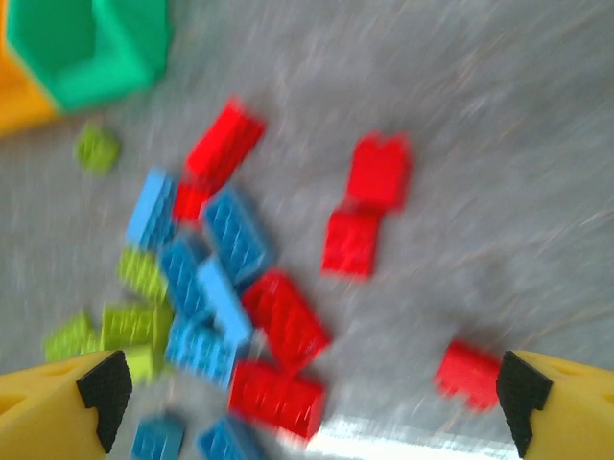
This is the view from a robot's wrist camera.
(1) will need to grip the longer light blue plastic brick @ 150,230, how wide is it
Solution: 3 centimeters.
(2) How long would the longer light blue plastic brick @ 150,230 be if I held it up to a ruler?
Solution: 6 centimeters.
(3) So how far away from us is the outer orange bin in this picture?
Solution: 38 centimeters.
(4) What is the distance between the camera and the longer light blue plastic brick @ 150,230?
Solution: 31 centimeters.
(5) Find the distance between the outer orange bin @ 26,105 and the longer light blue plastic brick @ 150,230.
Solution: 21 centimeters.
